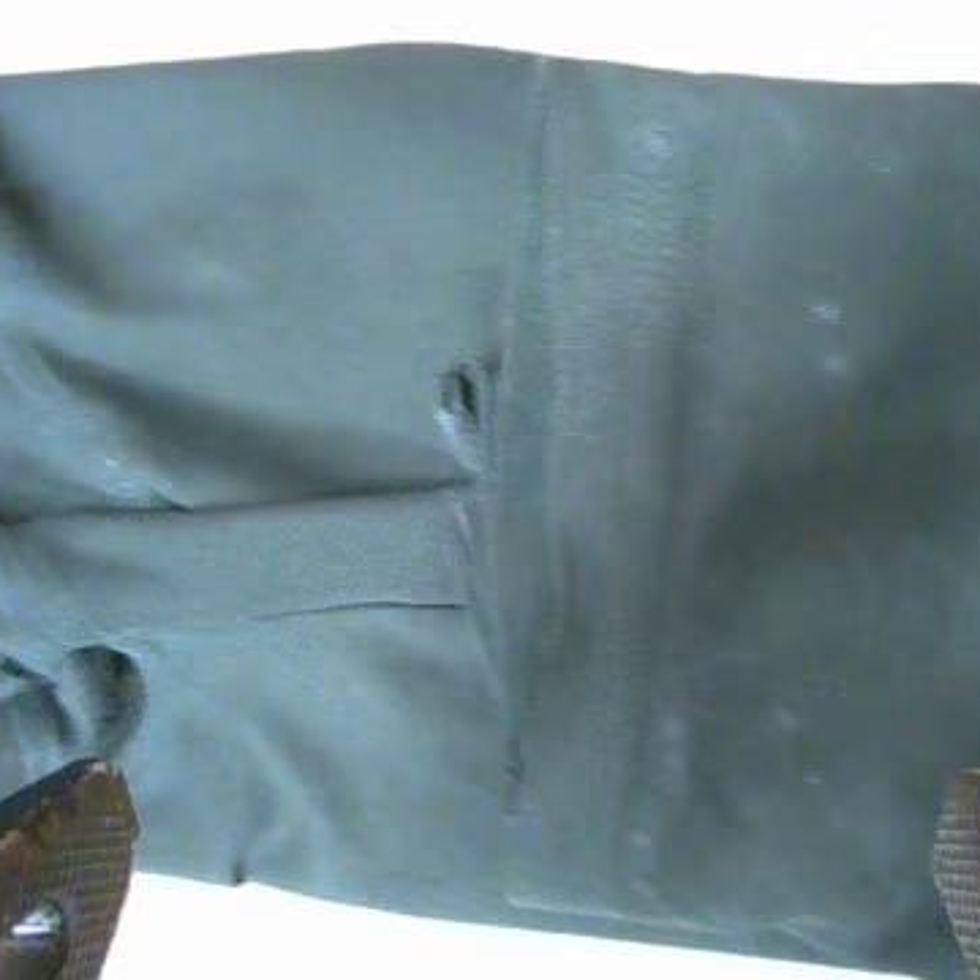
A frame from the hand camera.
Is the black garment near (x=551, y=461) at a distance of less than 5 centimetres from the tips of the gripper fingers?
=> No
